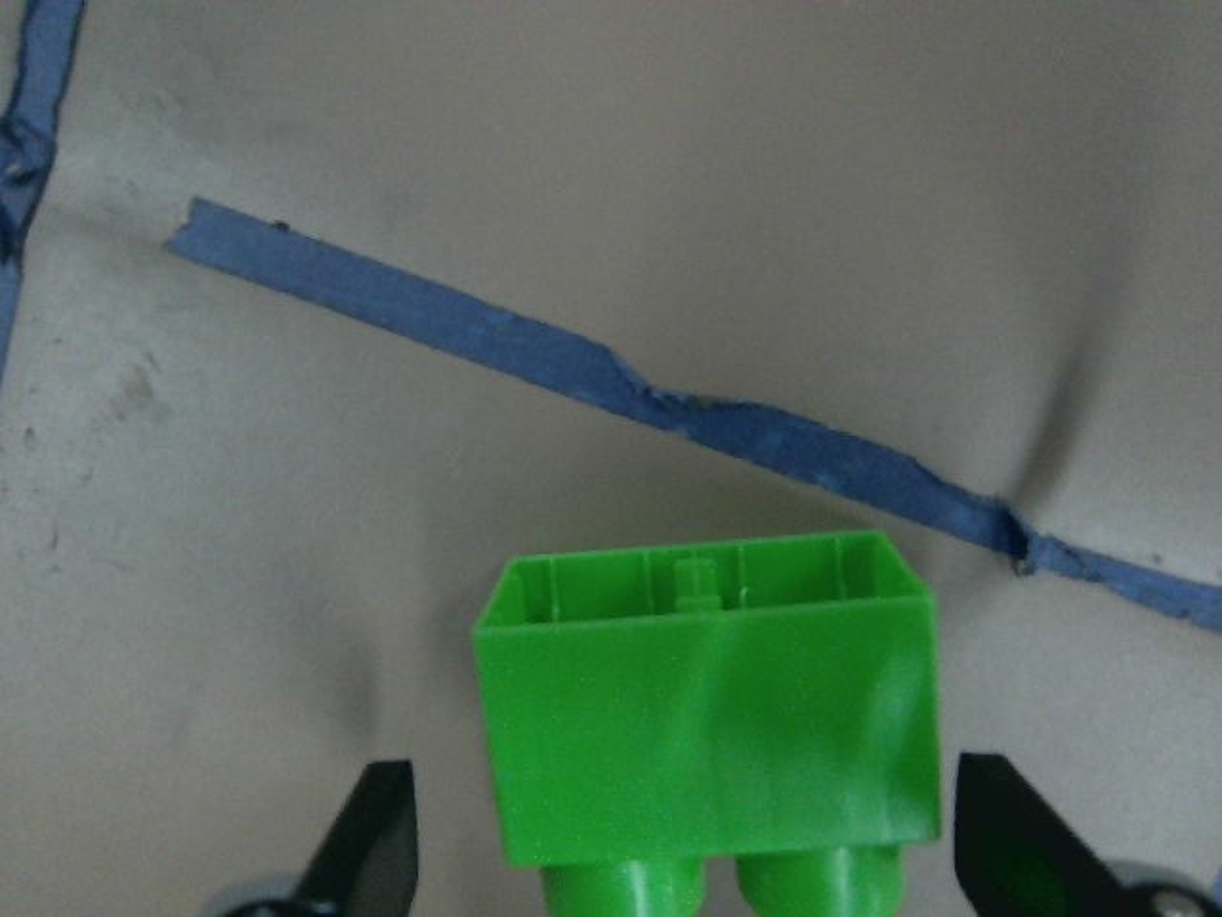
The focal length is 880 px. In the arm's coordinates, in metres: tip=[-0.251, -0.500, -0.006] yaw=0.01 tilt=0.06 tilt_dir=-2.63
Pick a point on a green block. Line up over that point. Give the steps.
Green block: pixel (697, 702)
Spot straight below the gripper: (682, 784)
Gap right in the picture ≈ 0.001 m
Gap up in the picture ≈ 0.031 m
Picture right, in the arm's axes = (cos(yaw), sin(yaw)) = (cos(0.01), sin(0.01)) = (1.000, 0.010)
Picture up, in the arm's axes = (-sin(yaw), cos(yaw)) = (-0.010, 1.000)
Move = gap right × picture right + gap up × picture up = 0.001 × (1.000, 0.010) + 0.031 × (-0.010, 1.000) = (0.001, 0.031) m
Goal = tip + move = (-0.251, -0.500) + (0.001, 0.031) = (-0.250, -0.469) m
Length of the move = √(0.001² + 0.031²) = 0.031 m
Lined up before moving (within 0.02 m)? 0.031 ≥ 0.02, so no
